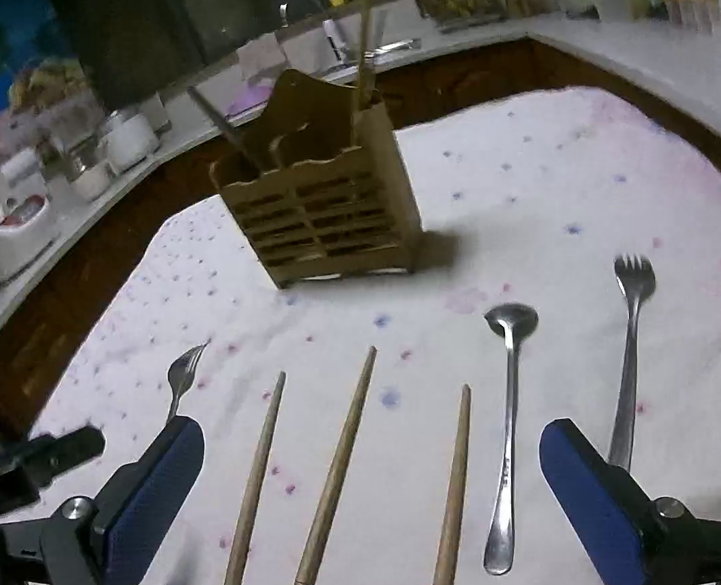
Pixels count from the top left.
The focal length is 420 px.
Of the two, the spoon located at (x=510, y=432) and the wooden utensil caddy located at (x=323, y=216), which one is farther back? the wooden utensil caddy
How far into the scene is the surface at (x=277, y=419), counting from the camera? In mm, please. roughly 272 mm
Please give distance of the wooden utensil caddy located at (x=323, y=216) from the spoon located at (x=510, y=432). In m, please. roughly 0.218 m
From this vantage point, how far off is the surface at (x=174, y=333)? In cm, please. roughly 41.2 cm
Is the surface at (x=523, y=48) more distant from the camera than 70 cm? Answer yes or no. yes
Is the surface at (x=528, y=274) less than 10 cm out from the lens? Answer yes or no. no
